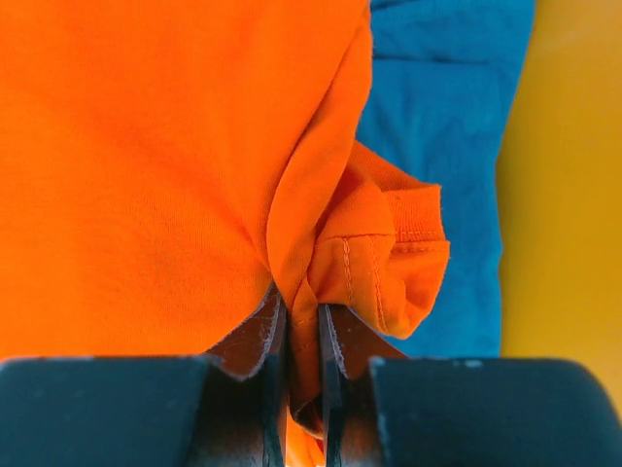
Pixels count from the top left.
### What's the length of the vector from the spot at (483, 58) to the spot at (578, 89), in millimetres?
48 mm

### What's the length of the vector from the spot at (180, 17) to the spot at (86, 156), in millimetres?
64 mm

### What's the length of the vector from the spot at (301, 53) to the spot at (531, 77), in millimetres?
147 mm

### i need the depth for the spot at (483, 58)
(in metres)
0.197 m

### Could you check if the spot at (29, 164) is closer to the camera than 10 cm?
no

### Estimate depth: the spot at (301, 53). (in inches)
4.4 in

